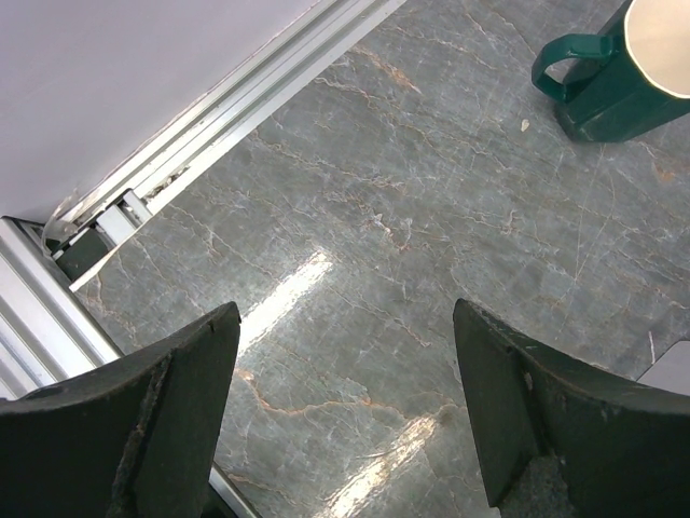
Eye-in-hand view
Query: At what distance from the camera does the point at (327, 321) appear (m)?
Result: approx. 0.342 meters
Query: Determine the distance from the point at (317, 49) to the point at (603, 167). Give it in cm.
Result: approx. 26.5 centimeters
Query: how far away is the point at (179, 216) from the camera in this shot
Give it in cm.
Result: approx. 34.6 centimeters
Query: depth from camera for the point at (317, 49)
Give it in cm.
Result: approx. 36.3 centimeters
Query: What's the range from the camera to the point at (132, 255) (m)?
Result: approx. 0.343 meters
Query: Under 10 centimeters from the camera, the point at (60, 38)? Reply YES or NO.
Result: NO
